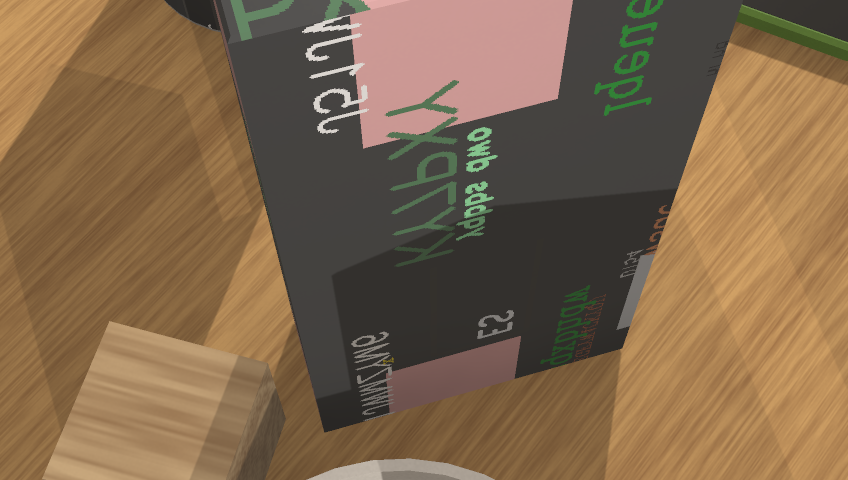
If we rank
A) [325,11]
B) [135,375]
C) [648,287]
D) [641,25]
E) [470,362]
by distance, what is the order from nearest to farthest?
1. [325,11]
2. [641,25]
3. [135,375]
4. [470,362]
5. [648,287]

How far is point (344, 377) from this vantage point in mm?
316

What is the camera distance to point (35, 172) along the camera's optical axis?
15.23 inches

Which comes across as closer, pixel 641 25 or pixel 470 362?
pixel 641 25

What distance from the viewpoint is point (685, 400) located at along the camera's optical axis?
351 millimetres

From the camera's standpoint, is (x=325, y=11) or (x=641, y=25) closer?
(x=325, y=11)

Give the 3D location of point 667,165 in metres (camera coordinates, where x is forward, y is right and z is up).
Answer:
(0.264, 0.051, 0.016)

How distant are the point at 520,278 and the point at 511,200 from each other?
0.132ft

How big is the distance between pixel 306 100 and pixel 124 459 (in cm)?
13.3

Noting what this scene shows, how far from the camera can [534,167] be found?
248mm

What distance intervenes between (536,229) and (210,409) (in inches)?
3.72

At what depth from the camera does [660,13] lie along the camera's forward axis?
0.698 ft

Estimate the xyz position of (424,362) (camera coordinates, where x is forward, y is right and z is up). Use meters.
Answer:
(0.323, 0.000, -0.031)

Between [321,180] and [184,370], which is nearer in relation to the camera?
[321,180]

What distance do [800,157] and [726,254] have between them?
4.2 cm

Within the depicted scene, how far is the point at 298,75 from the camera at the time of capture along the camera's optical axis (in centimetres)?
19.8

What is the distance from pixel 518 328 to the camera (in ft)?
1.053

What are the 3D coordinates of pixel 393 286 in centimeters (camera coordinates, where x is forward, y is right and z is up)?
(27.7, -0.7, -1.0)

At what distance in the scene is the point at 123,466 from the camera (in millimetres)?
301

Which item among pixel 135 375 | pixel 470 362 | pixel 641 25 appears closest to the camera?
pixel 641 25

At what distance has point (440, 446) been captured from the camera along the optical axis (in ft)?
1.135

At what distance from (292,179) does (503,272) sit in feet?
0.253

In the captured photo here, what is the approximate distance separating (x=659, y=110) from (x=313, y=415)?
152mm
